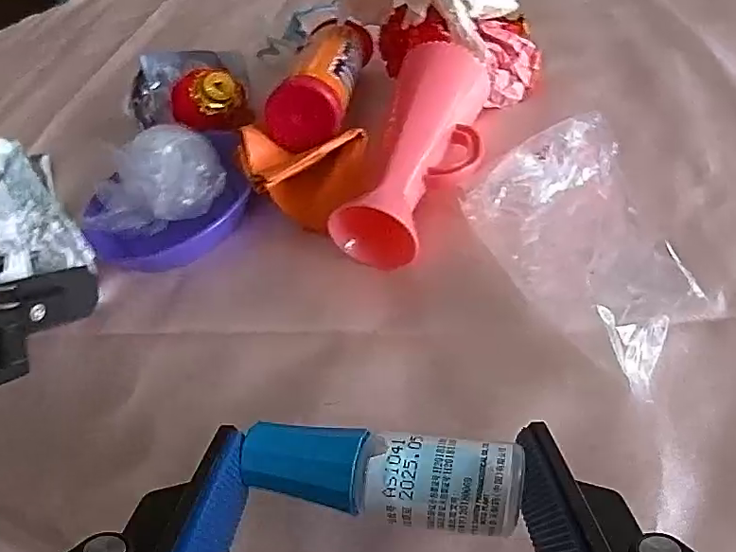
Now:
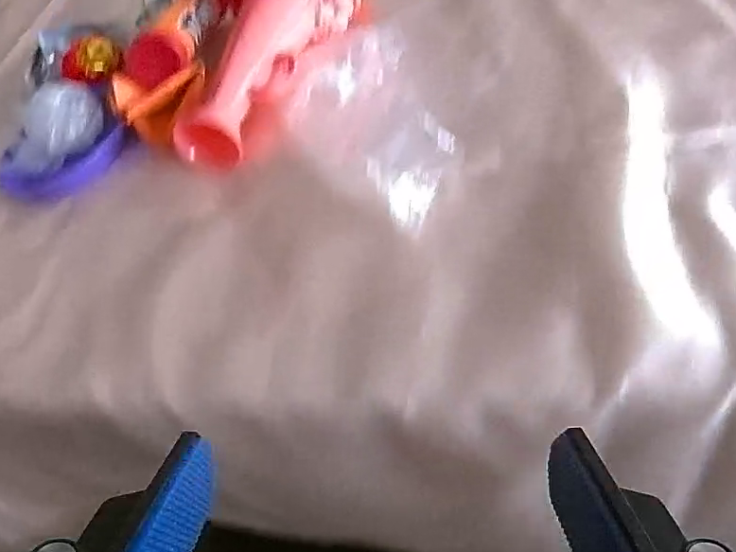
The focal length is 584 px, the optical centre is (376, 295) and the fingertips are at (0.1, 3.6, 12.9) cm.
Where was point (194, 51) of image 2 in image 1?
[346, 108]
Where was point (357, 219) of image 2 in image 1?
[571, 363]
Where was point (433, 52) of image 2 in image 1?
[626, 146]
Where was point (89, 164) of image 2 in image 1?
[204, 234]
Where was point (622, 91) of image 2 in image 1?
out of view
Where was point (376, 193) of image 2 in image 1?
[598, 331]
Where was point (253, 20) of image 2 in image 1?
[425, 80]
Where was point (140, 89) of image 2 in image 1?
[281, 148]
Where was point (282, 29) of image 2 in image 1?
[458, 96]
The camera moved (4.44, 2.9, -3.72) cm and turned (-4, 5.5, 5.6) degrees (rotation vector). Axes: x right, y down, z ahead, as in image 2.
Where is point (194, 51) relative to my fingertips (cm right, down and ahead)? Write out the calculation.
Match in image 1: (346, 108)
Lens distortion: too large to triangulate
Depth by eye ≈ 24.1 cm
Right of the camera ≈ -8.3 cm
Down from the camera ≈ -11.2 cm
Offset = (right, down, depth) − fingertips = (-8.3, -11.2, 24.1) − (0.1, 3.6, 12.9) = (-8.4, -14.8, 11.2) cm
Is that point where the fingertips would close? no
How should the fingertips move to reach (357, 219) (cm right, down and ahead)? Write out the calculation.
Match in image 1: (571, 363)
Lens distortion: small
Corrected for the turn = (571, 363) rotated by (4, -5.5, -5.6) degrees = (513, 305)
Shift in x = 513 − 357 = 156 px
Pixels from centre = 513 − 376 = 137 px
Depth = (focal length × move right − pixels from centre × move ahead) / shift = (584 × 4.44 − 137 × (-3.72)) / 156 = (2592.96 − (-509.64)) / 156 = 3102.6 / 156 = 19.9 cm
Right of the camera = (x − centre x) × depth / focal length = (357 − 376) × 19.9 / 584 = -0.6 cm
Down from the camera = (y − centre y) × depth / focal length = (219 − 295) × 19.9 / 584 = -2.6 cm
Offset = (right, down, depth) − fingertips = (-0.6, -2.6, 19.9) − (0.1, 3.6, 12.9) = (-0.7, -6.2, 7.0) cm
Is that point where the fingertips would close? no
